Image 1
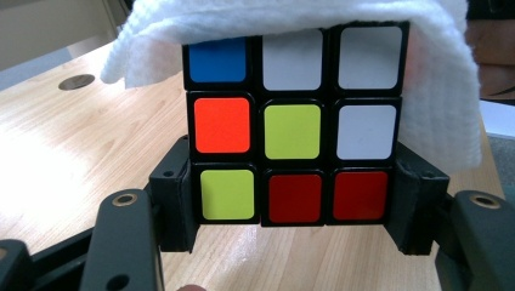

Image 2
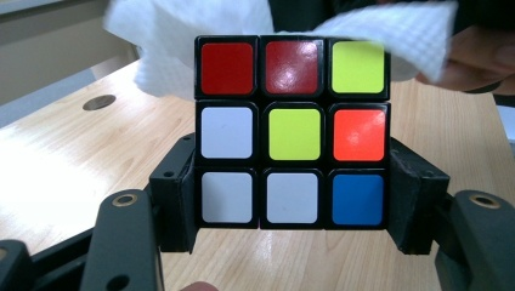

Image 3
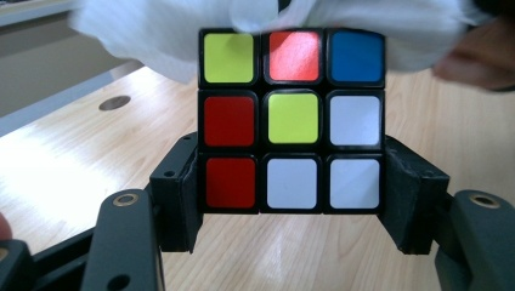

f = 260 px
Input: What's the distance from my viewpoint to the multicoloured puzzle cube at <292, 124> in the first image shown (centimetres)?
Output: 7.7 cm
